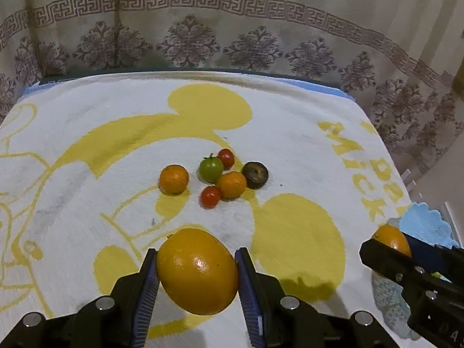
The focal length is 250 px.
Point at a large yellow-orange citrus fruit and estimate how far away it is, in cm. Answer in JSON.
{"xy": [197, 271], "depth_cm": 10.0}
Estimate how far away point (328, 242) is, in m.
0.313
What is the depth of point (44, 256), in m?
0.266
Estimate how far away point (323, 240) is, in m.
0.315
